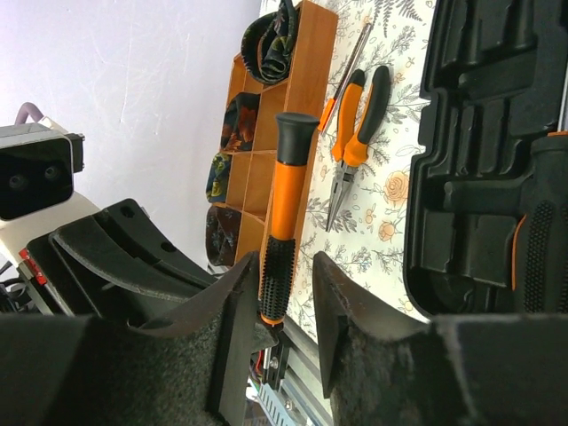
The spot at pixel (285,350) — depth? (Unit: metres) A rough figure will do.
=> 0.42
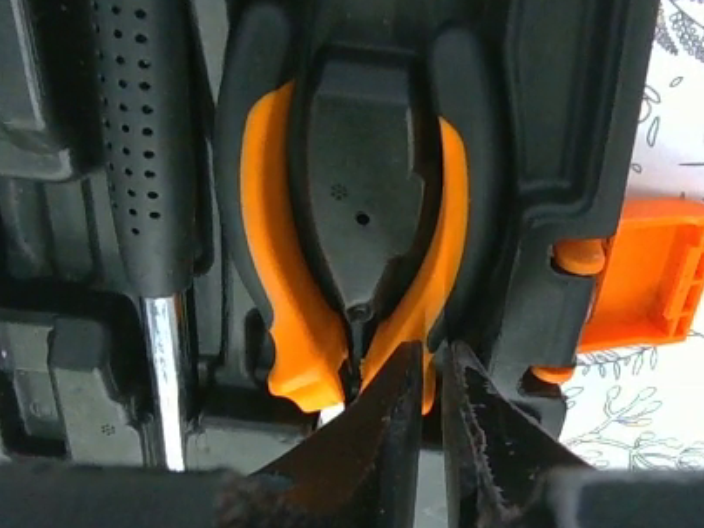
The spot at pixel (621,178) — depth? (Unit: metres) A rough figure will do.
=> 0.12
